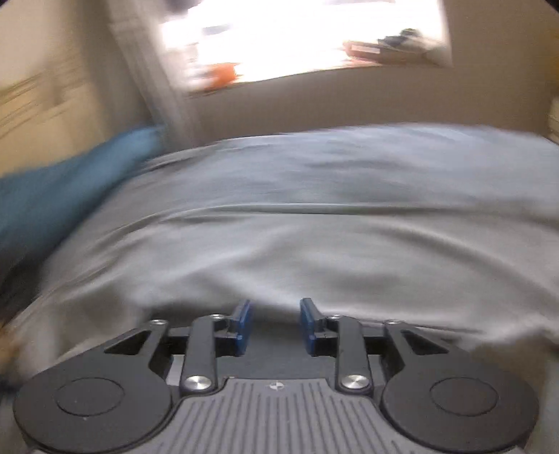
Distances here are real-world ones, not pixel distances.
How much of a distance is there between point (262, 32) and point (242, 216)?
192.6cm

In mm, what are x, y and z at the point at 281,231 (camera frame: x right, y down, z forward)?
(2, 6, 348)

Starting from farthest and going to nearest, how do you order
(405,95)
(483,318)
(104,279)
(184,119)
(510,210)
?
(184,119) → (405,95) → (104,279) → (510,210) → (483,318)

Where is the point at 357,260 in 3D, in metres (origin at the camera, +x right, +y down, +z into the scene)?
(0.084, 0.036, 0.279)

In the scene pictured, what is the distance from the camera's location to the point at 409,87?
104.6 cm

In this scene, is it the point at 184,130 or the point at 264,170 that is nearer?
the point at 264,170

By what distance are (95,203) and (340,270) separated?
2.493 feet

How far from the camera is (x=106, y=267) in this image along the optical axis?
0.382 metres

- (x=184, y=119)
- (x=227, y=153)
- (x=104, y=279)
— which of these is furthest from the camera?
(x=184, y=119)

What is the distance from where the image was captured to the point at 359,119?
1.231 metres

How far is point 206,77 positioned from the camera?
1542 millimetres

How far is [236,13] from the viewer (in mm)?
1581

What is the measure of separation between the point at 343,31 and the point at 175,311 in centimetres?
195.0

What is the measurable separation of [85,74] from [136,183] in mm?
967

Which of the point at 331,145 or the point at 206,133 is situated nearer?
the point at 331,145

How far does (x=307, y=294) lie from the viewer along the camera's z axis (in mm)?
256

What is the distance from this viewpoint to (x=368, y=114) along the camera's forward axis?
3.937ft

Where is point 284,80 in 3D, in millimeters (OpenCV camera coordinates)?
(25, -771, 1269)

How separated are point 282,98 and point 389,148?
0.999 meters

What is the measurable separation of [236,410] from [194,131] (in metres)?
1.616

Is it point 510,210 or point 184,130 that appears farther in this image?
point 184,130

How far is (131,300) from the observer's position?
0.984ft

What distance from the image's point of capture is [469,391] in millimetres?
46
